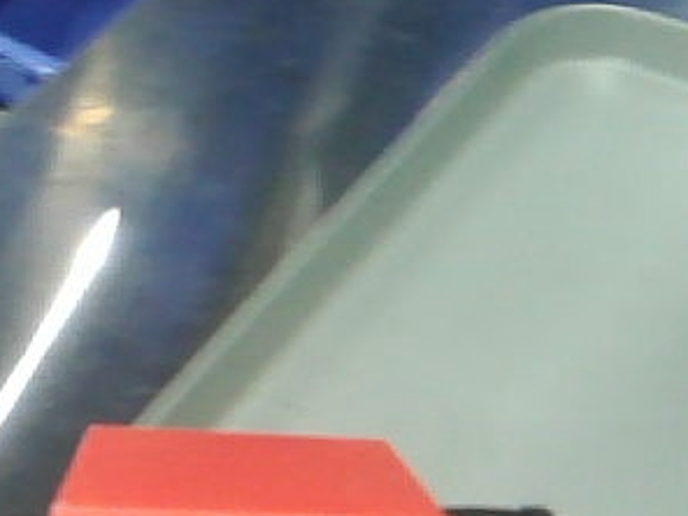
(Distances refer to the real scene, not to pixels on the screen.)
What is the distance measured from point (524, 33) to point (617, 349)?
123mm

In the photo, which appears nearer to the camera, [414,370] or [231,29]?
[414,370]

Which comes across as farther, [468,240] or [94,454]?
[468,240]

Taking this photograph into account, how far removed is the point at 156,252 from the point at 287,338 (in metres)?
0.058

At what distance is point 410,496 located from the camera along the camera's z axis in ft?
0.336

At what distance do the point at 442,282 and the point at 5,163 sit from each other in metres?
0.158

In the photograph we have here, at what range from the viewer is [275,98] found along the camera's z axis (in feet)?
1.274

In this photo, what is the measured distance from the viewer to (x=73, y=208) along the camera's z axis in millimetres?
365

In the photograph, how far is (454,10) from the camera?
0.412 m

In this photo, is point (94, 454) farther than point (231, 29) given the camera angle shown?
No

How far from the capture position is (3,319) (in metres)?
0.337

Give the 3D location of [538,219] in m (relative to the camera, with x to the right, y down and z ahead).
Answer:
(0.057, -0.011, 0.345)

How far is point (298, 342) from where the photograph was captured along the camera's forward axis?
316 millimetres

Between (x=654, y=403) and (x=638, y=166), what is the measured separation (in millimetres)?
91

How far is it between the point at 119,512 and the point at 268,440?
0.108 feet

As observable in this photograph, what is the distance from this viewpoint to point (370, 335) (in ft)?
1.043

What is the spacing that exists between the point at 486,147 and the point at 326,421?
0.372 feet

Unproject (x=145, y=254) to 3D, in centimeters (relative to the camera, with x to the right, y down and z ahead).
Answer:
(-6.1, -0.1, 34.8)

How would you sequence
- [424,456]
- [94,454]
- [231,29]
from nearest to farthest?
[94,454] < [424,456] < [231,29]

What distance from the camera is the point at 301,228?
34.4 centimetres

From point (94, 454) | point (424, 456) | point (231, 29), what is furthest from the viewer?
point (231, 29)

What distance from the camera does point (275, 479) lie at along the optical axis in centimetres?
10.4

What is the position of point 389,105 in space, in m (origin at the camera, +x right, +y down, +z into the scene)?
(0.015, -0.050, 0.378)
